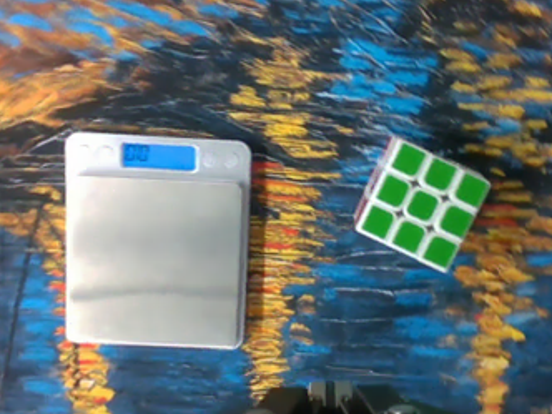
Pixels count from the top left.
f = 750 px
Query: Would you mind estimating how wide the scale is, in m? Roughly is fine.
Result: 0.11
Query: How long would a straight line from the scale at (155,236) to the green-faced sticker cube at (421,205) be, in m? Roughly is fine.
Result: 0.16
